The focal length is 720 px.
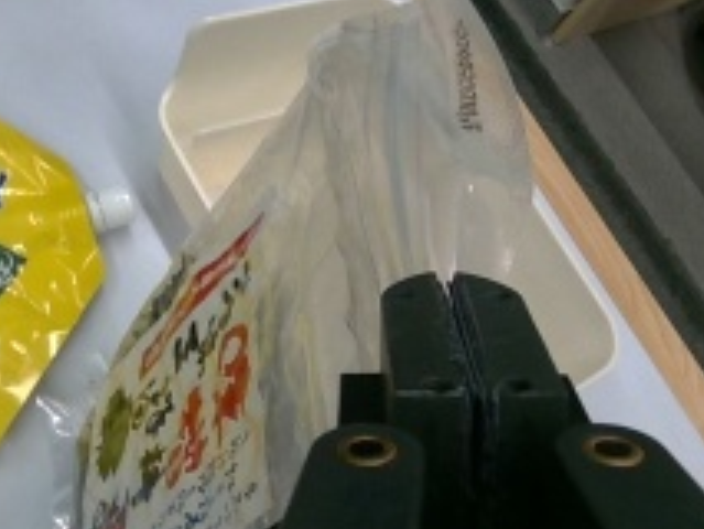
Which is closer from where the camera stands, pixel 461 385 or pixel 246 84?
pixel 461 385

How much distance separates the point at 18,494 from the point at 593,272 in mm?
370

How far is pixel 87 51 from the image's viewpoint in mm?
410

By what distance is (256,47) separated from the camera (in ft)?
1.203

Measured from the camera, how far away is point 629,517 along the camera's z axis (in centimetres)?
5.9

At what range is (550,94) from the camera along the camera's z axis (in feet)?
4.993

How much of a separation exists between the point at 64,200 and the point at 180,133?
0.228 feet

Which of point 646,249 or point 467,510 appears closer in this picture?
point 467,510

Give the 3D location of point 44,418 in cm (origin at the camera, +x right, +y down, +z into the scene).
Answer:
(-13.5, 6.8, 32.0)

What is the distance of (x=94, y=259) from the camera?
34.7 cm

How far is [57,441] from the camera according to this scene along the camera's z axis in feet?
1.043

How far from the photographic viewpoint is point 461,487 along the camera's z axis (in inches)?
3.11

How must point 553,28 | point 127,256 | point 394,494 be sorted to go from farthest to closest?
1. point 553,28
2. point 127,256
3. point 394,494

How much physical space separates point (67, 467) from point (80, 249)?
3.97 inches

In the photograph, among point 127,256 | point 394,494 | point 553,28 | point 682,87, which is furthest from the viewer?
point 682,87

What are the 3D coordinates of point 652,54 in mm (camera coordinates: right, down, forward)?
(735, -512, 1732)

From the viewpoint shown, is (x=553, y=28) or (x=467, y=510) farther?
(x=553, y=28)

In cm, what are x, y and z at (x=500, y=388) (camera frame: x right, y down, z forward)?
(1.6, 1.4, 7.8)

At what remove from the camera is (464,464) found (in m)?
0.079

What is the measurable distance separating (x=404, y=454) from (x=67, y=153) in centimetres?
35.3

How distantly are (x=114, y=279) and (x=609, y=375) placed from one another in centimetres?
30.7

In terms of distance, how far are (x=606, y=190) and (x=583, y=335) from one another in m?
1.185

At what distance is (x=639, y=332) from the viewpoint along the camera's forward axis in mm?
507
